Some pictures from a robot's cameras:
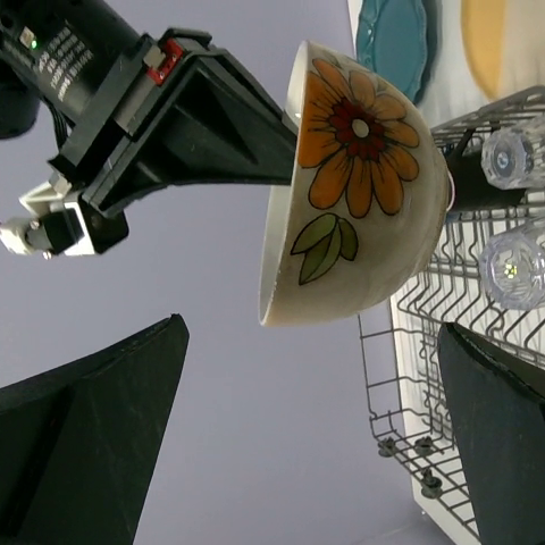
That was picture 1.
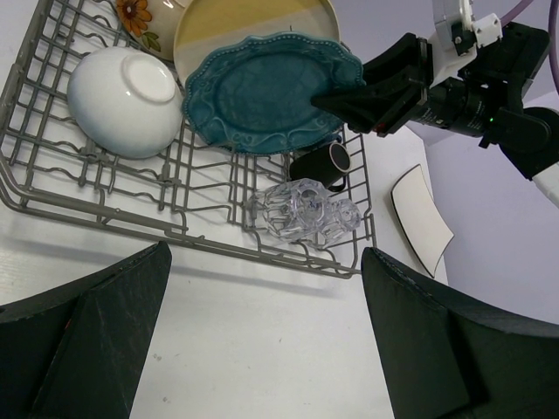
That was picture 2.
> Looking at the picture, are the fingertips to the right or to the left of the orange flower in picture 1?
Left
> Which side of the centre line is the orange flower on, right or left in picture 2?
Left
